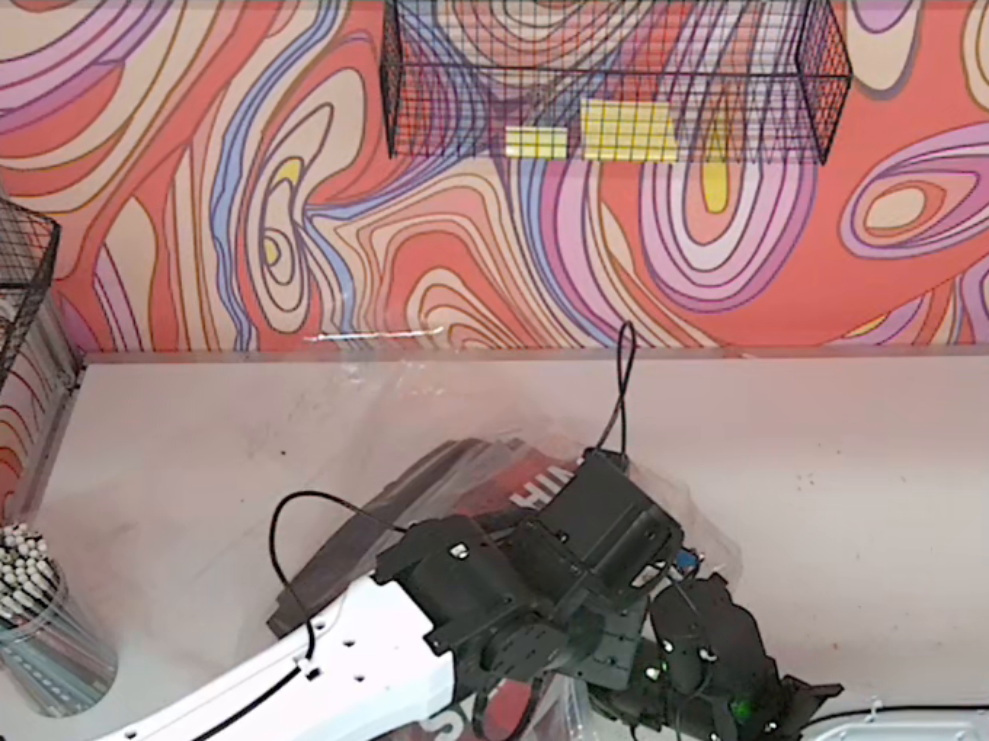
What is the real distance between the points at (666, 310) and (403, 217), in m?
0.321
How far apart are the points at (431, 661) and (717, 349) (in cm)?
84.7
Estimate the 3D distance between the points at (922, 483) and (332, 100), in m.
0.715
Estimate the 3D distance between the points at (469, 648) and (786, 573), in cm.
64.5
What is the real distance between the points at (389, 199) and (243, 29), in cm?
22.0
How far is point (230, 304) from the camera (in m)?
1.210
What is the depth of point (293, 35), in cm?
98.4
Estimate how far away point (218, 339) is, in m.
1.254
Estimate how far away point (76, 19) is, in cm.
96.0
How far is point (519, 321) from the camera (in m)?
1.237
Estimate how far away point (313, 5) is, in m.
0.961
